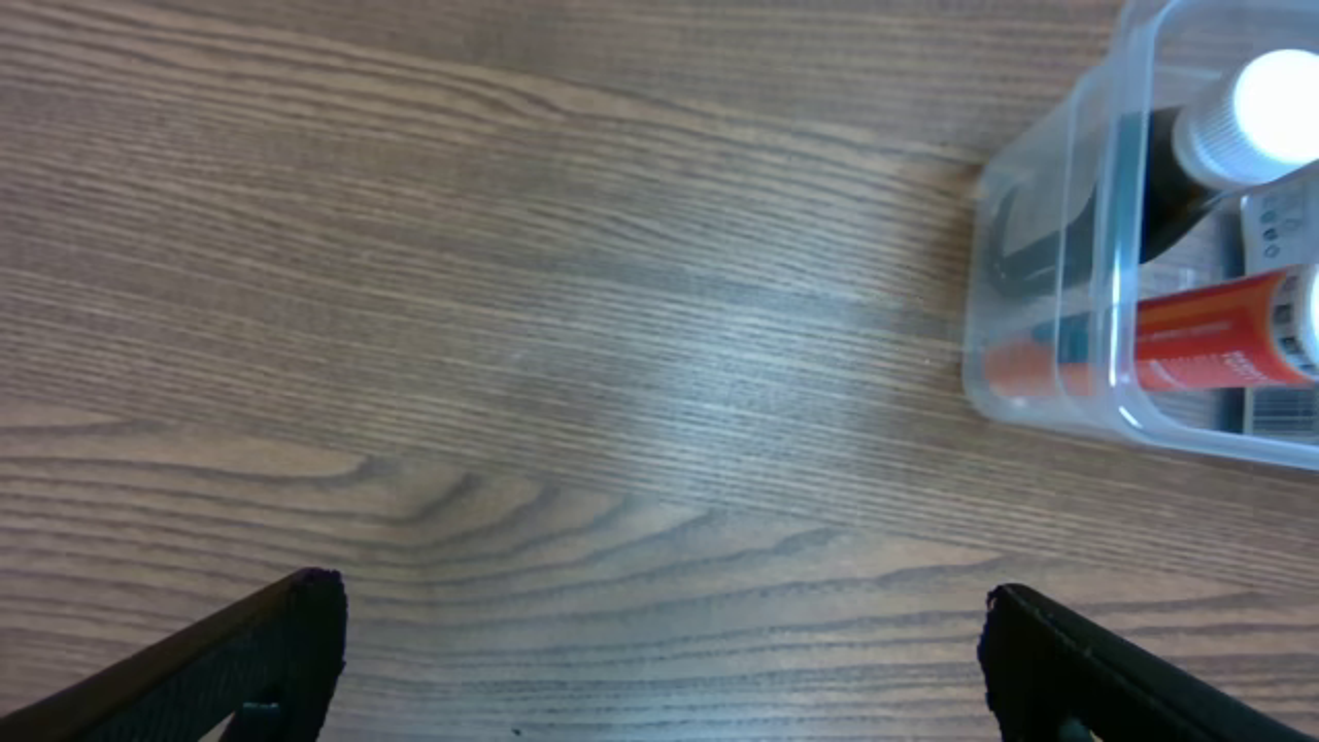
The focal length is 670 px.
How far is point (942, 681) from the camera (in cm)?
25.9
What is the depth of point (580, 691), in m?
0.250
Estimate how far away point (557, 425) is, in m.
0.258
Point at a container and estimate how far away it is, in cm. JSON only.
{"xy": [1064, 176], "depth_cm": 20.9}
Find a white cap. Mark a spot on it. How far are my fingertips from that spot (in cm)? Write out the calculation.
Where the fingertips would meet: pixel (656, 609), depth ≈ 9.5 cm
White cap: pixel (1247, 126), depth ≈ 16.2 cm
Forward = object depth − fingertip depth = 16.2 − 9.5 = 6.7 cm
Right of the fingertips ≈ 14.4 cm
Down from the fingertips ≈ -9.4 cm
Total distance = √(forward² + right² + down²) = √(6.7² + 14.4² + (-9.4)²) = 18.5 cm
